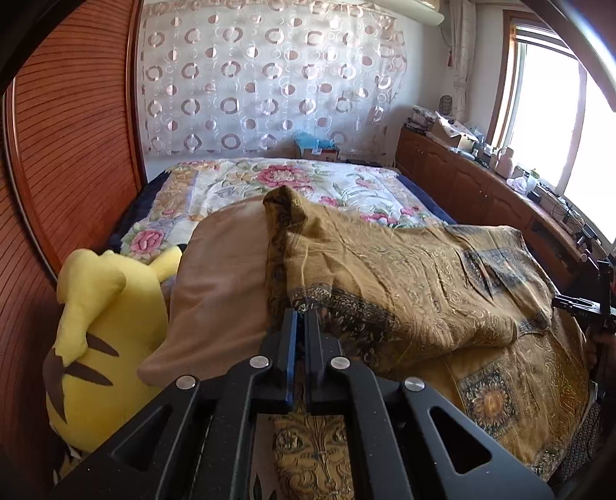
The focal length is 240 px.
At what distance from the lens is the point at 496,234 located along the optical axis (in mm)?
364

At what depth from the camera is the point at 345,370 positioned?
7.1cm

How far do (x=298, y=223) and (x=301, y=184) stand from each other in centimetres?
89.3

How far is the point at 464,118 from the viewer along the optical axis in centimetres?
148.8

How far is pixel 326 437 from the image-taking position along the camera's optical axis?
0.439 feet

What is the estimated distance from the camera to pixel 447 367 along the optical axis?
180mm

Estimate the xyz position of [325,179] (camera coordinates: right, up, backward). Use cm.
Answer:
(11.8, 39.8, -114.0)

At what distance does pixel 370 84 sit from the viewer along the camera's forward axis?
1543 millimetres

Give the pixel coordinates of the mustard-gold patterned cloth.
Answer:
(404, 284)

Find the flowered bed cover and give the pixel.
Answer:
[270, 184]

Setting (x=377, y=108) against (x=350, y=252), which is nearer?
(x=350, y=252)

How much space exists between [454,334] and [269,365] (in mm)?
191

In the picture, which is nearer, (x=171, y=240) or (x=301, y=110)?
(x=171, y=240)

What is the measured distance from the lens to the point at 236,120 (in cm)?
158.6

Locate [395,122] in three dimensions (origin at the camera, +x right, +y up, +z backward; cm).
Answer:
(86.1, 126.7, -182.2)

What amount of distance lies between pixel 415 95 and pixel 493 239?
2.10 meters

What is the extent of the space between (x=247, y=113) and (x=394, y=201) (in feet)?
4.35

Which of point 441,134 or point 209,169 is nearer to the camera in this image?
point 209,169

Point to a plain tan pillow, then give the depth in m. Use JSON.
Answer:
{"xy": [219, 284], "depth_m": 0.195}

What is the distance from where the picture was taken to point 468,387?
15.5cm
